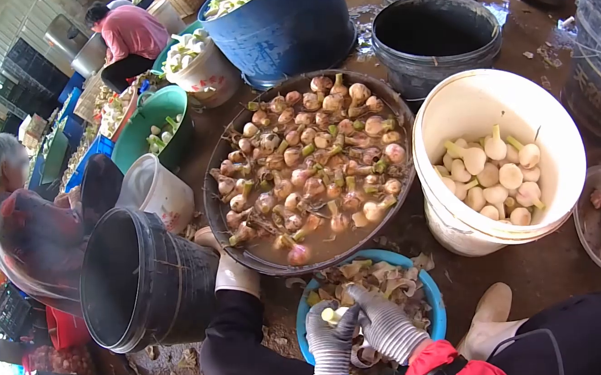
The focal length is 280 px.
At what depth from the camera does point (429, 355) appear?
0.301 metres

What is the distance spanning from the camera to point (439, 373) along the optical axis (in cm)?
28.7

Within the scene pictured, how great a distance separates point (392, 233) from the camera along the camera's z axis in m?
0.733

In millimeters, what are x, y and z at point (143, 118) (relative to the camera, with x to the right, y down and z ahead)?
(-948, -423, 1456)

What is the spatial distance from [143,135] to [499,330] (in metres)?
1.770

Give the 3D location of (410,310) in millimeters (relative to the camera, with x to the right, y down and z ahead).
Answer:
(244, 279, 559)

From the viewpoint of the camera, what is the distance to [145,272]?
1.680 feet

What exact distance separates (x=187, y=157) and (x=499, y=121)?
1.255 meters

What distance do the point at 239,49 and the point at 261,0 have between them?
0.795ft

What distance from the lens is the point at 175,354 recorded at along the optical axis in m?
0.872

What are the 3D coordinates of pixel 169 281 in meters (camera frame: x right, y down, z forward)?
(-0.305, 0.205, 0.567)

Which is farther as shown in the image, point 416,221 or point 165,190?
point 165,190

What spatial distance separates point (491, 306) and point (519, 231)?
0.318m

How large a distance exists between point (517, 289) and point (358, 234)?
0.460 meters

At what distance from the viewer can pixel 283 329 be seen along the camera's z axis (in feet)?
2.481

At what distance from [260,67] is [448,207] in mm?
918

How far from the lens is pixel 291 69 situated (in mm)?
1042

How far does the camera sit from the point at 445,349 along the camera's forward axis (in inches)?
11.64

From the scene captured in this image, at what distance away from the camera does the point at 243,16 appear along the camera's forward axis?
2.596 feet
